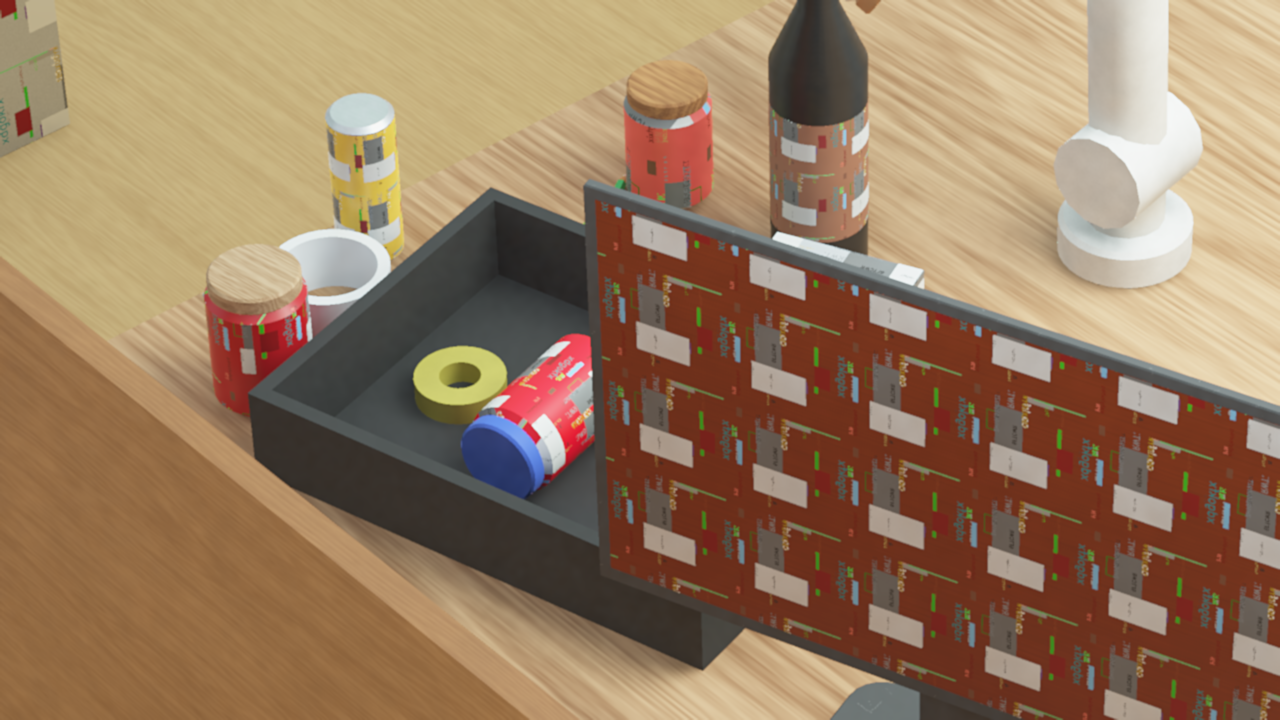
> how far away is the can at (365,169) from the camera in this shot
Options: 7.6 m | 3.6 m
3.6 m
> Can you estimate how far the spot at pixel (320,561) is from the spot at pixel (150,217)?
Options: 3.3 m | 2.3 m | 1.6 m
2.3 m
> Need to know the nearer one: the jar at (535,422) or the spot at pixel (320,561).
Options: the spot at pixel (320,561) | the jar at (535,422)
the spot at pixel (320,561)
> Which is nearest the camera out of the spot at pixel (699,576) and the spot at pixel (150,217)?
Options: the spot at pixel (150,217) | the spot at pixel (699,576)
the spot at pixel (699,576)
> In this picture, how far from the camera is the spot at pixel (605,74)?
Options: 51.5 m | 5.1 m | 11.0 m | 23.8 m
5.1 m
> Which of these is closer to the viewer: the spot at pixel (292,233) or the spot at pixel (646,189)?
Options: the spot at pixel (292,233) | the spot at pixel (646,189)
the spot at pixel (646,189)
> Is the gap between the camera and the spot at pixel (1041,108) smaller than 9 m?
Options: Yes | No
Yes
